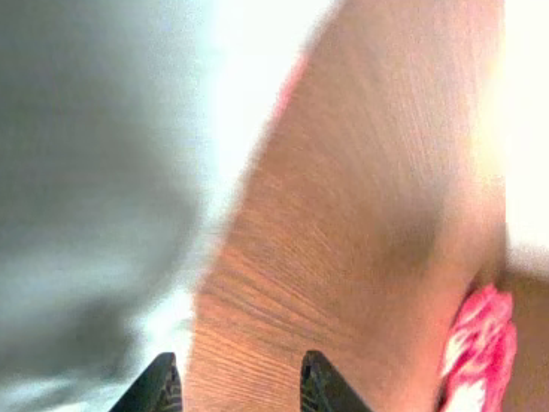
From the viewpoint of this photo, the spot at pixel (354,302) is 348mm away.
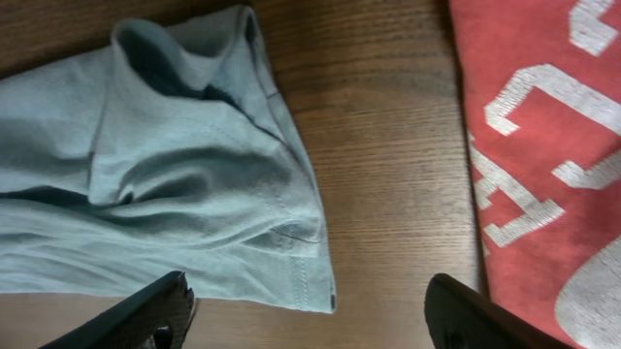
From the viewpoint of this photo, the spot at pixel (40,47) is 146mm away.
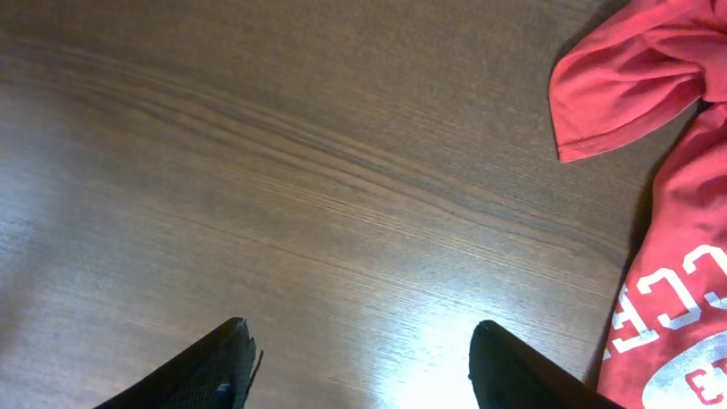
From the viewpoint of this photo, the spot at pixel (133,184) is 293mm away.
